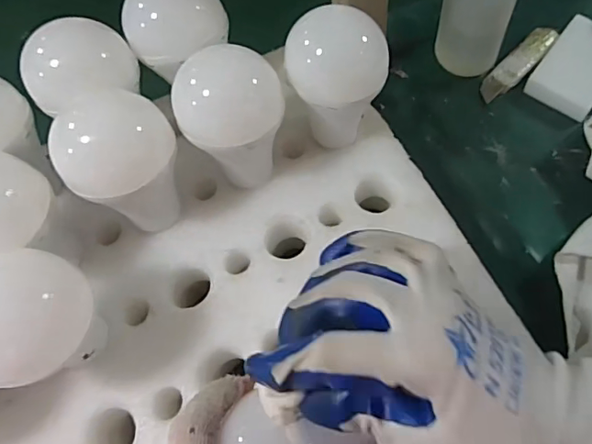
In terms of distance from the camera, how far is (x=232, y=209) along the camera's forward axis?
0.378 m

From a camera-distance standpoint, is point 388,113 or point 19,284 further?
point 388,113

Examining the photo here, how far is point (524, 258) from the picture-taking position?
1.340 ft

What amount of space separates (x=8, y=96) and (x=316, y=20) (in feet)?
0.646

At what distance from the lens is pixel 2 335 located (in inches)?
10.71

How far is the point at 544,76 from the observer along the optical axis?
1.529 ft

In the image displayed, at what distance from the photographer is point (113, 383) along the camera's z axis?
339 millimetres

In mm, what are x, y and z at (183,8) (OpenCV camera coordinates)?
(-73, -141, 349)

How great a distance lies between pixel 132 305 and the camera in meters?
0.357

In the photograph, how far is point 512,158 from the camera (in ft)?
1.469

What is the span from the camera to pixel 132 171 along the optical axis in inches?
12.04

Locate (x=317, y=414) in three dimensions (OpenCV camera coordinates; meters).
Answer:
(0.011, 0.088, 0.245)

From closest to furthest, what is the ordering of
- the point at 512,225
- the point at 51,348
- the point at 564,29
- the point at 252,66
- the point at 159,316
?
the point at 51,348 → the point at 252,66 → the point at 159,316 → the point at 512,225 → the point at 564,29

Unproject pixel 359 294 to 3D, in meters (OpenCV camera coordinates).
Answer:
(0.028, 0.031, 0.228)

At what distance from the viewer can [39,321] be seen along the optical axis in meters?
0.278

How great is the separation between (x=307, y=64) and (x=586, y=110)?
0.292 meters

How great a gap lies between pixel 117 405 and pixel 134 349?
0.033m

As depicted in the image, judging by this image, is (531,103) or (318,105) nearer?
(318,105)

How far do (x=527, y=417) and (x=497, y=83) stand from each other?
14.09 inches

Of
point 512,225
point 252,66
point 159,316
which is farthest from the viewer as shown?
point 512,225

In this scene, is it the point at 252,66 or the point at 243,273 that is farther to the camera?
the point at 243,273

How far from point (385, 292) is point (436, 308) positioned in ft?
0.074

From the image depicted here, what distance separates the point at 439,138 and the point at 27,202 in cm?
32.7
